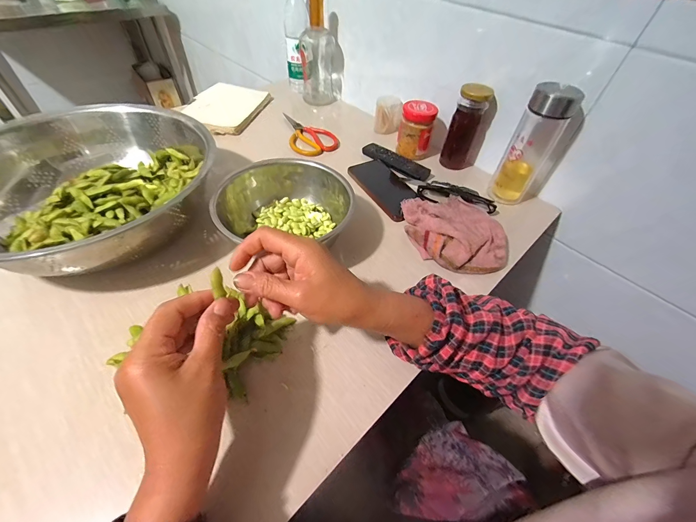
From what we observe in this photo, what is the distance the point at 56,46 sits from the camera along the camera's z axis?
1.59m

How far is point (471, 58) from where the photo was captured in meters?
0.54

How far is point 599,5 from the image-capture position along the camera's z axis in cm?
40.1

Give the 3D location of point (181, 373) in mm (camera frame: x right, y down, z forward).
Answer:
(-114, 77, 205)

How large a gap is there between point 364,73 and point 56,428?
828 millimetres

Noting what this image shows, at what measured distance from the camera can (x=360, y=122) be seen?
0.76 meters

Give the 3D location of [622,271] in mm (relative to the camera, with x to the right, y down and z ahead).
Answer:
(505, 20, 550)

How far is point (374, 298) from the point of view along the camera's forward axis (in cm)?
27.2

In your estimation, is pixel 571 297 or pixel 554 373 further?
pixel 571 297

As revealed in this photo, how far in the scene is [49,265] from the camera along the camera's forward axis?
331 mm

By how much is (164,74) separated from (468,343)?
207.8cm

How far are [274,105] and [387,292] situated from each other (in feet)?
2.24

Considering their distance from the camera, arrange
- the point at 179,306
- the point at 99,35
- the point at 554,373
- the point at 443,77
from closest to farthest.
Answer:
the point at 179,306, the point at 554,373, the point at 443,77, the point at 99,35

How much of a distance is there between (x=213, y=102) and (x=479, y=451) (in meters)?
0.90

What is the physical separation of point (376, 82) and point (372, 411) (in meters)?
0.72

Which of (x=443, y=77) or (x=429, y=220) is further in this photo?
(x=443, y=77)

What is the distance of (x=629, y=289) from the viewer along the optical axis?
1.825 ft

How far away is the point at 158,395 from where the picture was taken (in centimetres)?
19.6

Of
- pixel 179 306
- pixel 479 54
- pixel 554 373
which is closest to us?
pixel 179 306

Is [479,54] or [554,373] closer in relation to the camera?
[554,373]

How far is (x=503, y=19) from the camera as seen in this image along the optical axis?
47.0 centimetres

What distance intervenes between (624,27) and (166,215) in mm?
646

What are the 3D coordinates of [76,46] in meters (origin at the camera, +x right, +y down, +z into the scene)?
(-1.494, -1.181, 1.647)
